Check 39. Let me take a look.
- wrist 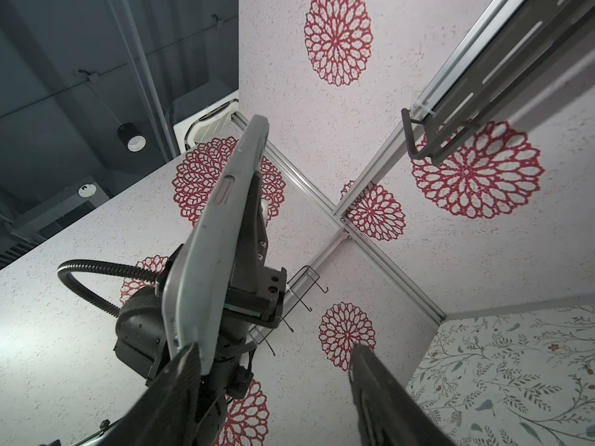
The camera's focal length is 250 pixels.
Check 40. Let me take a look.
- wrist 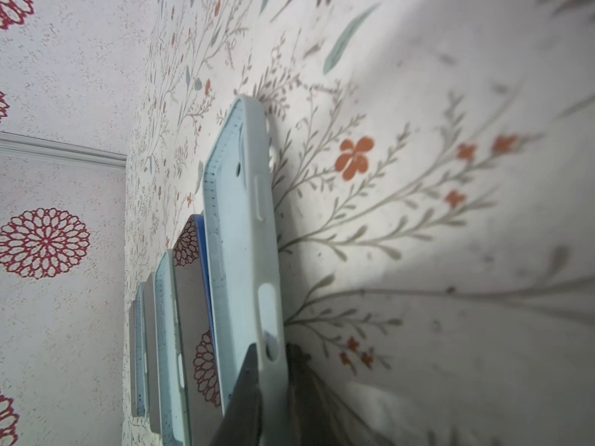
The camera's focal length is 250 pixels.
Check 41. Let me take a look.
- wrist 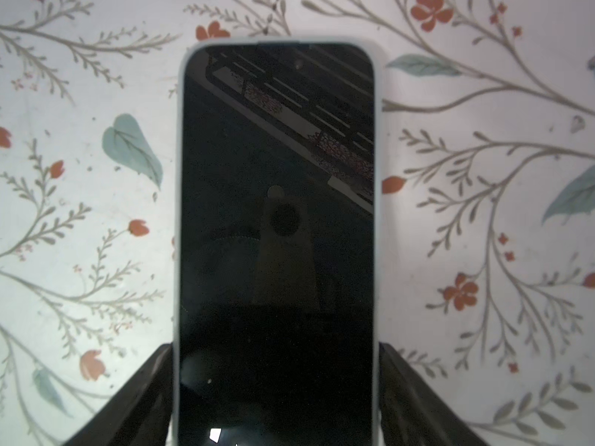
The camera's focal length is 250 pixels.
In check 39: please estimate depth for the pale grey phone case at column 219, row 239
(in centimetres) 9.2 cm
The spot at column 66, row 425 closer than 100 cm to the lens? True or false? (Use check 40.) true
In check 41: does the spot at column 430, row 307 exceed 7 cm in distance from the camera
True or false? true
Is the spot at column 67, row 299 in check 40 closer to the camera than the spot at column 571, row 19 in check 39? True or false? false
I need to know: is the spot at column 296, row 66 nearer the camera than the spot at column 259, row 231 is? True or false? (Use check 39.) false
